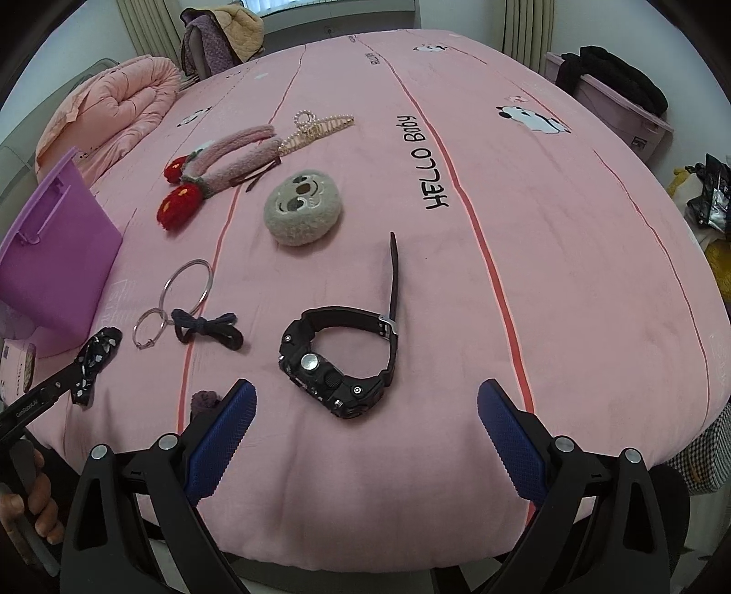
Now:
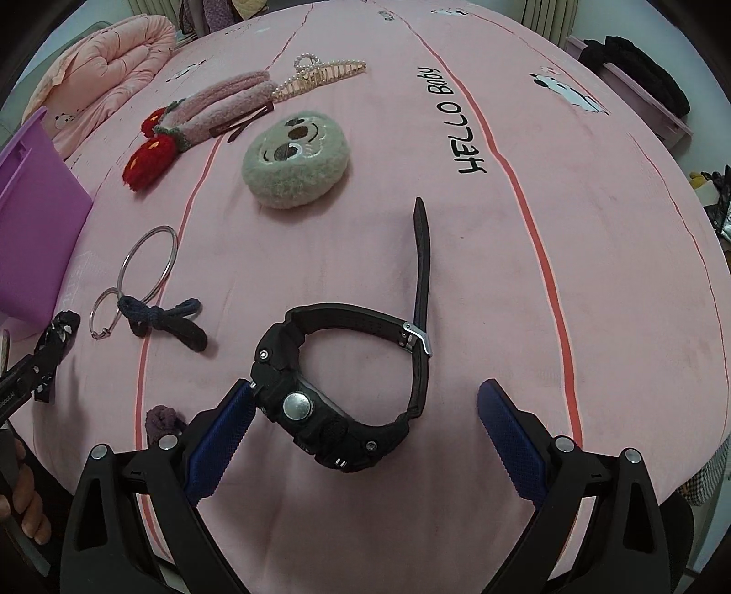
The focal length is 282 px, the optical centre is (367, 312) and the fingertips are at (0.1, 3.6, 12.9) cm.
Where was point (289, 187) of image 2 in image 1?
[299, 230]
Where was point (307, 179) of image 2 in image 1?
[312, 224]
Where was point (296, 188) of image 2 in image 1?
[304, 230]
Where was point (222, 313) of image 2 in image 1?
[253, 322]
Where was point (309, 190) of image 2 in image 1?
[313, 232]
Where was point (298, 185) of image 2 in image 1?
[305, 229]
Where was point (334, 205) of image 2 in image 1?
[332, 241]
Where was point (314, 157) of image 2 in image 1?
[315, 208]
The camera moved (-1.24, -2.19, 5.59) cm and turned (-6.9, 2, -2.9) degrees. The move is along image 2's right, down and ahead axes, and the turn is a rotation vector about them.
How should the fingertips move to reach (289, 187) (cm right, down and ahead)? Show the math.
Match in image 1: (299, 230)
Lens distortion: too large to triangulate
Depth ≈ 13.9 cm
Right of the camera ≈ -4.3 cm
Down from the camera ≈ -6.8 cm
From the fingertips = (right, down, depth) - fingertips = (-4.3, -6.8, 13.9) - (0.1, 3.6, 12.9) = (-4.4, -10.4, 1.0) cm
Between the fingers? no
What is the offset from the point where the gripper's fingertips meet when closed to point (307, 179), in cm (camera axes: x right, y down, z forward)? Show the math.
Match in image 1: (312, 224)
Lens distortion: small
Corrected for the turn = (312, 224) rotated by (6.9, -2, 2.9) degrees = (304, 181)
Disparity in x = 304 - 307 = -3 px, too small to triangulate
Depth ≈ 13.8 cm
Right of the camera ≈ -3.2 cm
Down from the camera ≈ -7.2 cm
From the fingertips = (right, down, depth) - fingertips = (-3.2, -7.2, 13.8) - (0.1, 3.6, 12.9) = (-3.3, -10.8, 0.9) cm
Between the fingers? no
